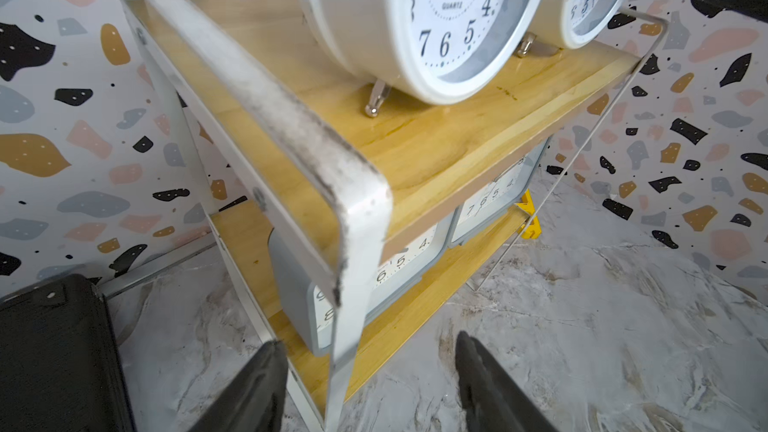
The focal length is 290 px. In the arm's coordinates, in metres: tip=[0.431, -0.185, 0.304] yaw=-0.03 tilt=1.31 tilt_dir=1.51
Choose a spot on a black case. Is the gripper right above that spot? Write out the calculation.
Black case: at (42, 370)
Where the gripper would land: (373, 352)
Gap right in the image ≈ -0.274 m
Gap up in the image ≈ 0.057 m (measured parallel to the ground, though from here the point appears below the landing spot)
Image right, in the arm's axes = (cos(yaw), sin(yaw)) = (cos(-0.03), sin(-0.03)) = (1.000, -0.030)
Image up, in the arm's axes = (-sin(yaw), cos(yaw)) = (0.030, 1.000)
Move = gap right * image right + gap up * image up = -0.274 * (1.000, -0.030) + 0.057 * (0.030, 1.000) = (-0.272, 0.065) m
Goal = tip + move = (0.431, -0.185) + (-0.272, 0.065) = (0.159, -0.120) m
Length of the move = sqrt((-0.272)^2 + 0.065^2) = 0.280 m
Lined up (within 0.02 m)? 0.280 >= 0.02, so no
